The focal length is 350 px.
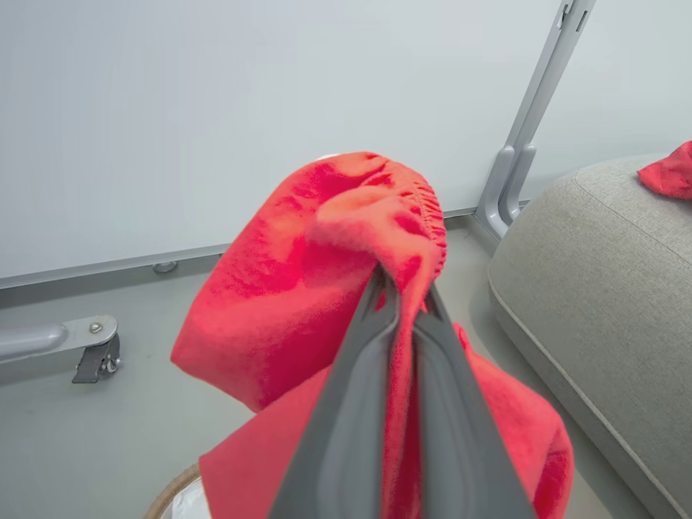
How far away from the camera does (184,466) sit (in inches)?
17.88

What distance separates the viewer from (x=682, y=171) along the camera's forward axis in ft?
1.157

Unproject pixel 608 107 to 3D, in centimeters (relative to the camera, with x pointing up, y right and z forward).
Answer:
(34.4, 59.0, 70.6)

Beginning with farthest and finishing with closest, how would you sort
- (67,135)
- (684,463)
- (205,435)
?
(205,435)
(67,135)
(684,463)

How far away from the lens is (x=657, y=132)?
0.828 meters

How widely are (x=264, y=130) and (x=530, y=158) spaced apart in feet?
1.866

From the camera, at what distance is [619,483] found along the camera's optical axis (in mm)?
457

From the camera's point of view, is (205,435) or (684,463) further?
(205,435)

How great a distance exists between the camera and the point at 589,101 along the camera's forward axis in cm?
67.8

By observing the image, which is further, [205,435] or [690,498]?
[205,435]

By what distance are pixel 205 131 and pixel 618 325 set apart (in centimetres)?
56.8

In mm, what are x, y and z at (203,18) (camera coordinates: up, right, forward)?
(268, -157, 395)

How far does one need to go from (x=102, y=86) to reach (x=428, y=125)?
0.456m

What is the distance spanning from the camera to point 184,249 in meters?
0.601

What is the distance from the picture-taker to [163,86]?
0.431 meters

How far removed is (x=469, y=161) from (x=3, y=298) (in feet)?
2.750

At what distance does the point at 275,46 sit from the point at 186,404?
1.588 feet

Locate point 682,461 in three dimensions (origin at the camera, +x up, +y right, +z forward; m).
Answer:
(-0.220, 0.360, 0.327)

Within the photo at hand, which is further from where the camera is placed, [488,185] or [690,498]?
[488,185]

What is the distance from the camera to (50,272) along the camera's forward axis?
54.8cm

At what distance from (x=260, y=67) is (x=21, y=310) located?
528 millimetres

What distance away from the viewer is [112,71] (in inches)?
15.86

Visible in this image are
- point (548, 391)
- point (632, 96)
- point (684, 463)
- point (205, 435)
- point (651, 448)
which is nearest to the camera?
point (684, 463)
